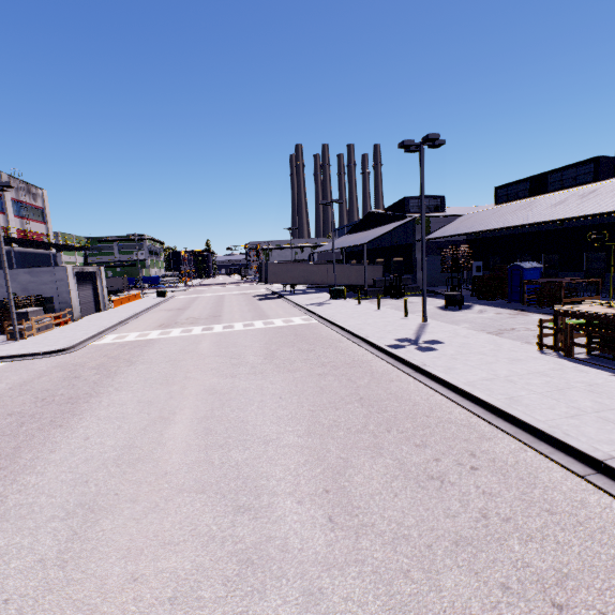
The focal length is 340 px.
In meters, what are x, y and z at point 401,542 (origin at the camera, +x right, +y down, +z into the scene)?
(1.35, 3.40, 5.02)

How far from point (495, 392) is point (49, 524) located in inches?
405

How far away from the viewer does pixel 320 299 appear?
3516 cm

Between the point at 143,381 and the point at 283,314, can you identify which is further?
the point at 283,314

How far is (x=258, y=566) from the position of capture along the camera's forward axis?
15.5 feet

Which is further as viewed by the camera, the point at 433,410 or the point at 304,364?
the point at 304,364

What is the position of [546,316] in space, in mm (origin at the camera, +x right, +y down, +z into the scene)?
(13738, 530, 20225)

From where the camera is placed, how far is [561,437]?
7068 mm

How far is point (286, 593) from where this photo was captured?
14.2ft

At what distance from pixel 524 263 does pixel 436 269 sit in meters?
13.3

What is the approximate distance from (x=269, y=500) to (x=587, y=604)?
4.34 m

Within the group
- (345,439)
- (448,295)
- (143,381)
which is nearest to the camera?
(345,439)

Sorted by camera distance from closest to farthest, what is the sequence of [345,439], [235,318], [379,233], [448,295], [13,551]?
[13,551]
[345,439]
[448,295]
[235,318]
[379,233]

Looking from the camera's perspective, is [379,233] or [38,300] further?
[379,233]

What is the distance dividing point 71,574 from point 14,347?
67.0 feet

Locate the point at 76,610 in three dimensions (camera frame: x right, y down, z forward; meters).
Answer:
(-2.88, 3.77, 4.19)

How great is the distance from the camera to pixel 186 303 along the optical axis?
42145 mm

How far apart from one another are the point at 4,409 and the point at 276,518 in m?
10.7

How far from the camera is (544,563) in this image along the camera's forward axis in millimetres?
4617

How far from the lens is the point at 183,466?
23.5 feet

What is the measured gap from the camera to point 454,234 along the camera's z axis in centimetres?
3107

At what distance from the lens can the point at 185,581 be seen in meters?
4.53

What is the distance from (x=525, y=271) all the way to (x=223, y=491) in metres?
25.9
